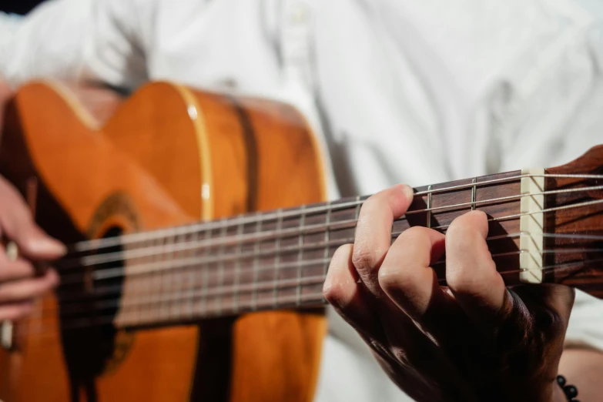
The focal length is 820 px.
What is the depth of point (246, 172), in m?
0.547
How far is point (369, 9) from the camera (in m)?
0.606
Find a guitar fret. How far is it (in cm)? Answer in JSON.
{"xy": [300, 254], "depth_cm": 44.9}
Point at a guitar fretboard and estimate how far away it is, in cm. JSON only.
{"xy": [269, 255], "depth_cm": 47.3}
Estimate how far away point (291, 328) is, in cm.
52.7
